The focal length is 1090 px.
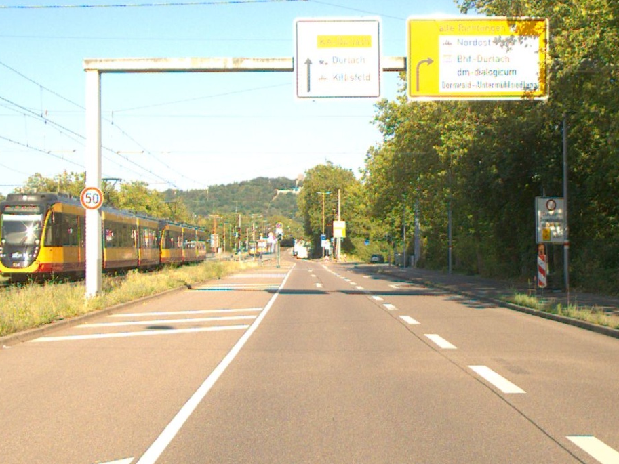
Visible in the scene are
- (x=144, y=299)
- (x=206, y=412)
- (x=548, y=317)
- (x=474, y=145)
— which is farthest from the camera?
(x=474, y=145)

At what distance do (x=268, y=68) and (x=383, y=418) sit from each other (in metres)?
19.8

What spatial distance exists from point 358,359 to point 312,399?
177 inches

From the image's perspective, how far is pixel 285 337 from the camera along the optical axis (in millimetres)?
19482

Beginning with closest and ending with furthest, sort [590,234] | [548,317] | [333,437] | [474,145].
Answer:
[333,437] → [548,317] → [590,234] → [474,145]

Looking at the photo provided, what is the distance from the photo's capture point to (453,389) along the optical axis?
12.1m

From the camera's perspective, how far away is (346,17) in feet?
93.0

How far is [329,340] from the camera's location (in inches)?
740

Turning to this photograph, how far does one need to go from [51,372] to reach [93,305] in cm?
1121

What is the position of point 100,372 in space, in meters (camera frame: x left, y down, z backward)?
(2.58, 1.66, -13.57)

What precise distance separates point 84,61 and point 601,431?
22026 mm

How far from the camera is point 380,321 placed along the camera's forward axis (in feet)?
78.8

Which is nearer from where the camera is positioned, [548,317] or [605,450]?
[605,450]

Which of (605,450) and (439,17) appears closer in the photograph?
(605,450)

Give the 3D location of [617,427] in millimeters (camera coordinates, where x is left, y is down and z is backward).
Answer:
(-2717, 1646, -9573)

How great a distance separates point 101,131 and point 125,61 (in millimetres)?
1874

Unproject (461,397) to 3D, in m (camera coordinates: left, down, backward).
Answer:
(-1.59, 1.66, -11.40)

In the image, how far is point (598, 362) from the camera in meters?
15.6

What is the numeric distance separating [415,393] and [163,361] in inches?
179

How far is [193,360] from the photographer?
49.7 feet

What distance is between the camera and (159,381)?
12.7 m

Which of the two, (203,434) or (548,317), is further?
(548,317)

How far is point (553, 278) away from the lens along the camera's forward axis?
3883cm
